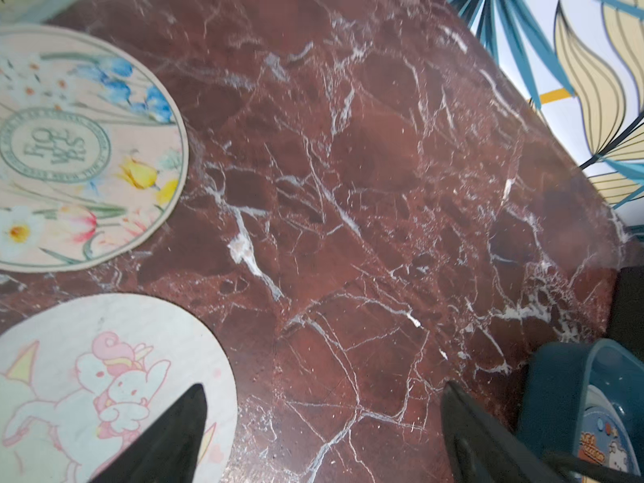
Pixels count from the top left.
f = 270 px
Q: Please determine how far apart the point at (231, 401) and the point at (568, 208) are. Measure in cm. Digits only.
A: 54.8
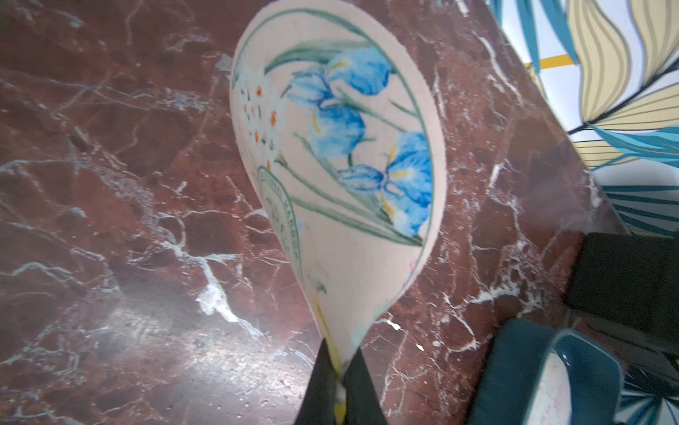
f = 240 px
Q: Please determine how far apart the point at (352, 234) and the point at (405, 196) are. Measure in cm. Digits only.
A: 2.0
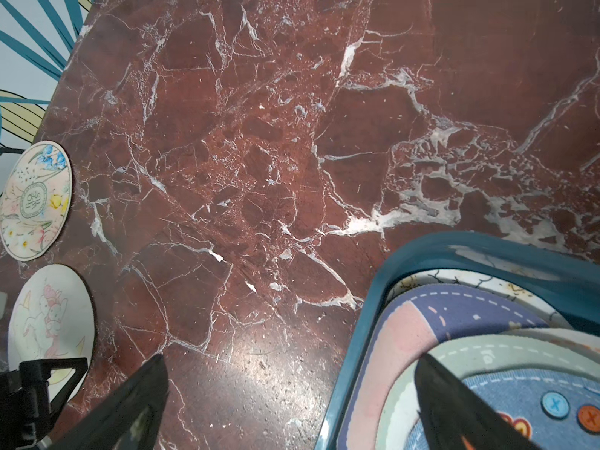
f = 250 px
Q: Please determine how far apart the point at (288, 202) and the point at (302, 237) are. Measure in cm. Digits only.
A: 3.7
